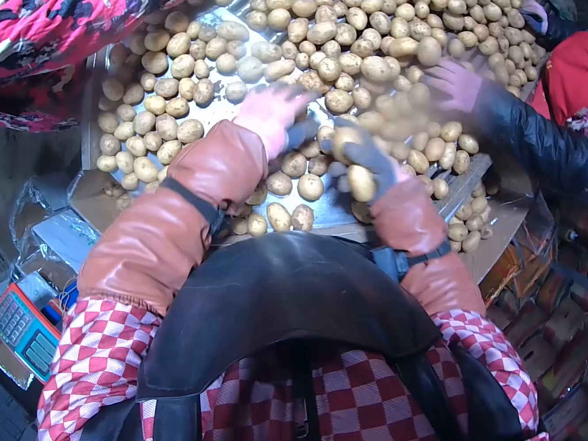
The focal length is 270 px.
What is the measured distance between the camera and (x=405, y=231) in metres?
0.37

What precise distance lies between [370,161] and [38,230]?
1.15m

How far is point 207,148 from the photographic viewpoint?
1.042ft

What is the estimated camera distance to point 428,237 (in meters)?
0.36

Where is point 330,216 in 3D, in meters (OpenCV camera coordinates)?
(0.078, -0.007, 0.577)

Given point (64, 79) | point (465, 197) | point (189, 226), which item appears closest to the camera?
point (189, 226)

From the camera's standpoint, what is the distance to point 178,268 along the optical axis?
0.28m

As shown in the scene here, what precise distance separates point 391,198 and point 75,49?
0.48m

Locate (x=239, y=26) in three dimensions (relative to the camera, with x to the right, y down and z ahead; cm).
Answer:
(-9.4, -36.7, 41.5)

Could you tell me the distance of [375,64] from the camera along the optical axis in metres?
0.42

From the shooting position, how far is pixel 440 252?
36.3 cm

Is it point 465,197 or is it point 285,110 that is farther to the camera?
point 465,197

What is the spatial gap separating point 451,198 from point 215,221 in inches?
19.45

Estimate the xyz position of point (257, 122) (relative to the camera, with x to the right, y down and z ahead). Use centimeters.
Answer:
(-5.0, -14.0, 36.9)

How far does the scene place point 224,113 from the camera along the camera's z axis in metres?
0.50

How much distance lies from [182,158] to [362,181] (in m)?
0.25

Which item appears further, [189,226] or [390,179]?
[390,179]

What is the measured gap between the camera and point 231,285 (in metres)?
0.24

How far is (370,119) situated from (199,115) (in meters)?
0.34

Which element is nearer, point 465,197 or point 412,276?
point 412,276

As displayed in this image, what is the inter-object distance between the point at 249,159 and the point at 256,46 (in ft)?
0.86

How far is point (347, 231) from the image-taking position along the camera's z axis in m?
0.55

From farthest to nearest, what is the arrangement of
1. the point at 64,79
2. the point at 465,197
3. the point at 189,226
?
the point at 465,197
the point at 64,79
the point at 189,226
